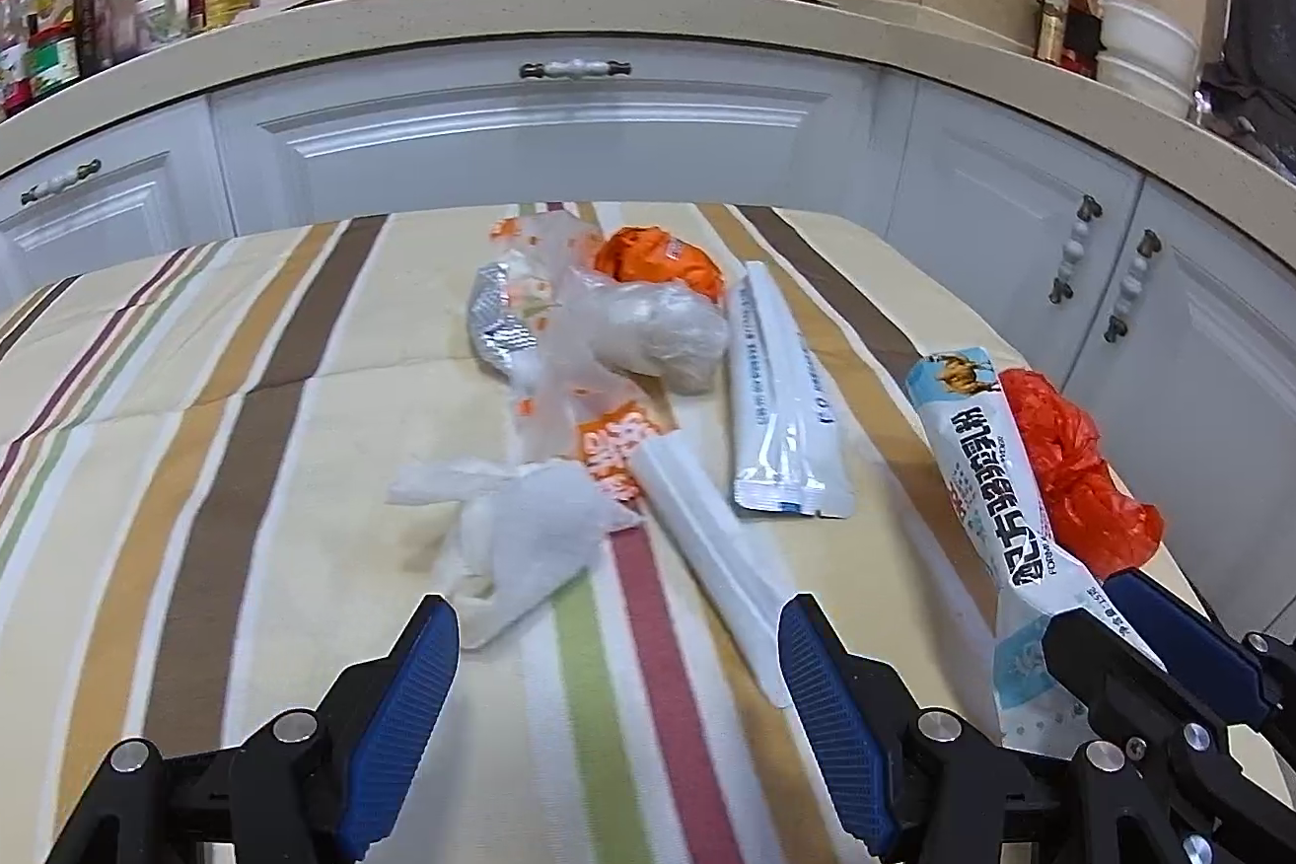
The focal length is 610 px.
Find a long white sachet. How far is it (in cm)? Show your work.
Pixel: (718, 558)
Edge pixels: (700, 584), (759, 548)
Size in pixels = sqrt((759 - 700)**2 + (584 - 548)**2) = 69 px
Actual size ~ 1.9 cm
Depth = focal length * actual size / size in pixels = 610 * 1.9 / 69 = 16.8 cm
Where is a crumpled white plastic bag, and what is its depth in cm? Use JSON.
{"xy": [521, 539], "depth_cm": 14.3}
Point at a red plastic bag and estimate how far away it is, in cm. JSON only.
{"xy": [1078, 469], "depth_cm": 16.1}
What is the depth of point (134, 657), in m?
0.134
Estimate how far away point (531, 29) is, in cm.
49.1
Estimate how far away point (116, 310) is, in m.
0.300
